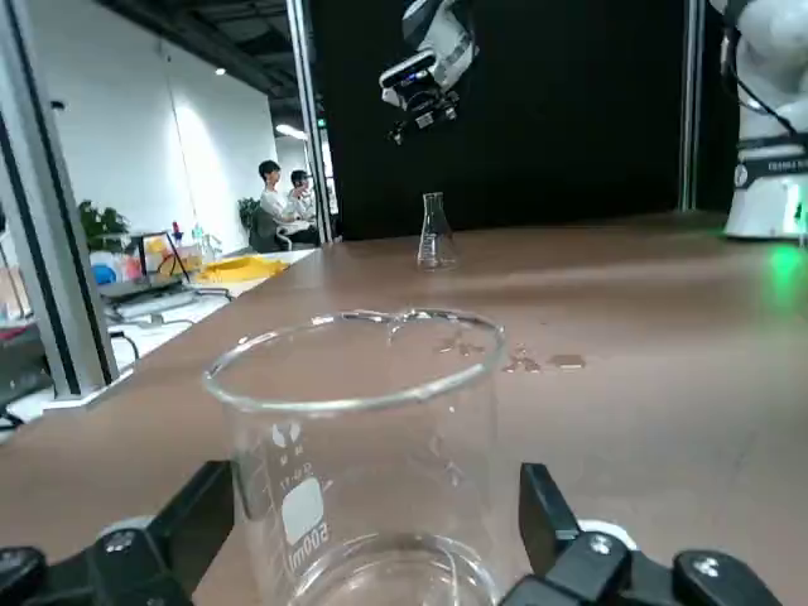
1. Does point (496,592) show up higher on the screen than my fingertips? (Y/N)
N
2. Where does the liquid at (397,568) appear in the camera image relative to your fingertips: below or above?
below
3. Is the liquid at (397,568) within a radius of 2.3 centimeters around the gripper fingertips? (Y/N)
N
